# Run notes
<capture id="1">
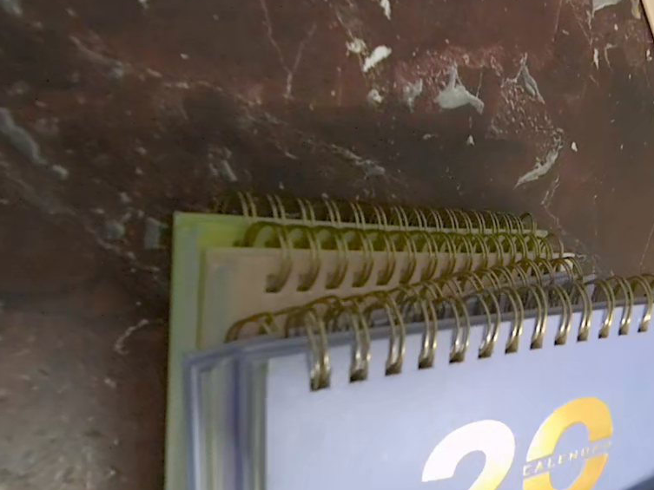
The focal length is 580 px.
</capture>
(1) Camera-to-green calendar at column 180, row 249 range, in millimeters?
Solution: 154
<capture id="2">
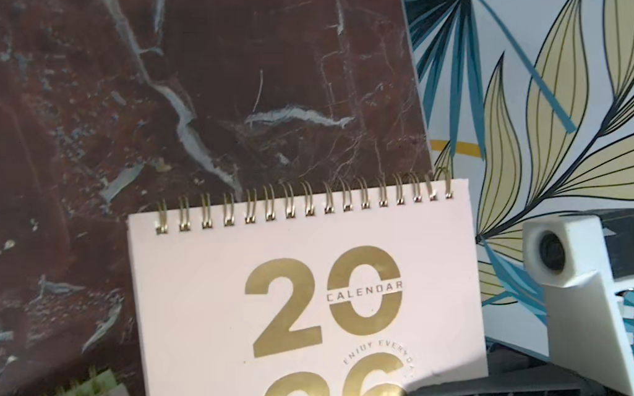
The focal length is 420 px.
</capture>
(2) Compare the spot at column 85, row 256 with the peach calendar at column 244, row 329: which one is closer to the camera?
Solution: peach calendar at column 244, row 329
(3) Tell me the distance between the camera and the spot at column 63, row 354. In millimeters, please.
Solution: 242
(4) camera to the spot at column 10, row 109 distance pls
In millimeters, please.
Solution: 238
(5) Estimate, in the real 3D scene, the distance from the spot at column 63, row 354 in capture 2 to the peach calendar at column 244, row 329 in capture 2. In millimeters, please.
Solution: 150
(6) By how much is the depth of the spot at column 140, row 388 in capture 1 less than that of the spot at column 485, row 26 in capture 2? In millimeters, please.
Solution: 349
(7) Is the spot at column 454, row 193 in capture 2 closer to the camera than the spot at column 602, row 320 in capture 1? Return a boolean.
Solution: false
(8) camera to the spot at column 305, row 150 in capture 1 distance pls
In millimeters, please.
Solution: 178
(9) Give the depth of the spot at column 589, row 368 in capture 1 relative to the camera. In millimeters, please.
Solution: 154
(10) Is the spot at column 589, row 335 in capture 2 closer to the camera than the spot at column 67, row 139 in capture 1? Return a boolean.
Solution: false
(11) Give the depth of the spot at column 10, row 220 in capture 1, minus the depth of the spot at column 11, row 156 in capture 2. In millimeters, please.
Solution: -95
